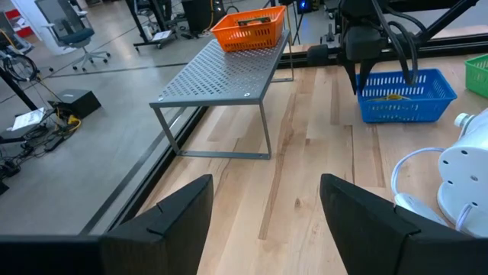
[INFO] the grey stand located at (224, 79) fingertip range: 384 mm
